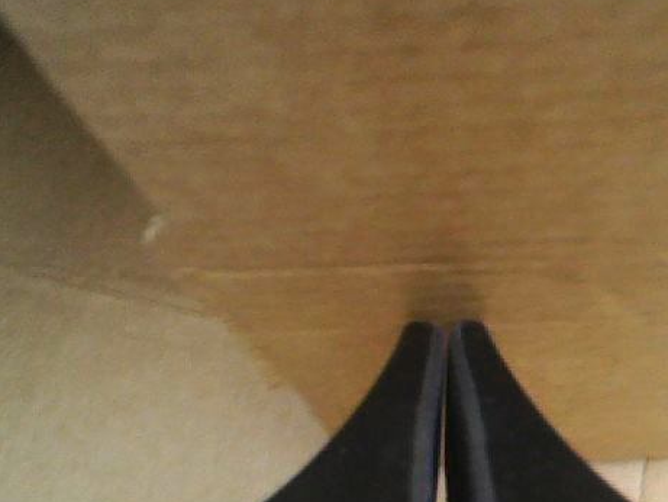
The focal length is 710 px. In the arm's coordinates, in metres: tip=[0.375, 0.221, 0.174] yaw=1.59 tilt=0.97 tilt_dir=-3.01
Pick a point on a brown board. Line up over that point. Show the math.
Brown board: pixel (452, 89)
Going straight down, the gripper lands at: (488, 489)
Error right in the picture ~ 0.008 m, after correcting for the viewing angle (in raw pixels, the point is left of the landing spot)
Error up in the picture ~ 0.014 m
Picture right, in the arm's axes = (cos(yaw), sin(yaw)) = (cos(1.59), sin(1.59)) = (-0.019, 1.000)
Picture up, in the arm's axes = (-sin(yaw), cos(yaw)) = (-1.000, -0.019)
Move = error right * picture right + error up * picture up = 0.008 * (-0.019, 1.000) + 0.014 * (-1.000, -0.019) = (-0.014, 0.008) m
Goal = tip + move = (0.375, 0.221) + (-0.014, 0.008) = (0.361, 0.229) m
Distance to move = sqrt((-0.014)**2 + 0.008**2) = 0.016 m
Lined up already (within 0.02 m)? 0.016 < 0.02, so yes
